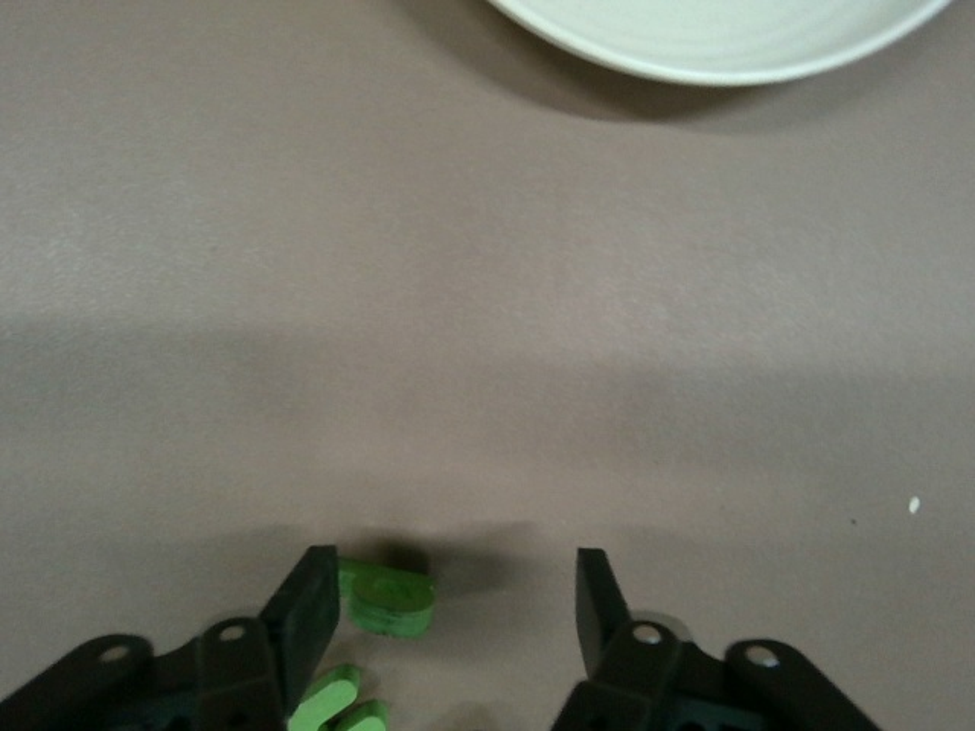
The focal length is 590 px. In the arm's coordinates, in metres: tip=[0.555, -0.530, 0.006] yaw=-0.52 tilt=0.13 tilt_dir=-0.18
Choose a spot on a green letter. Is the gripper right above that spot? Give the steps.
Green letter: at (384, 596)
Going straight down, the gripper lands at: (452, 575)
Error right in the image ≈ -0.019 m
Error up in the image ≈ 0.002 m
Image right, in the arm's axes = (cos(yaw), sin(yaw)) = (cos(-0.52), sin(-0.52)) = (0.868, -0.497)
Image up, in the arm's axes = (-sin(yaw), cos(yaw)) = (0.497, 0.868)
Move = error right * image right + error up * image up = -0.019 * (0.868, -0.497) + 0.002 * (0.497, 0.868) = (-0.015, 0.011) m
Goal = tip + move = (0.555, -0.530) + (-0.015, 0.011) = (0.540, -0.519) m
Length of the move = sqrt((-0.015)^2 + 0.011^2) = 0.019 m
Lined up (within 0.02 m)? 0.019 < 0.02, so yes
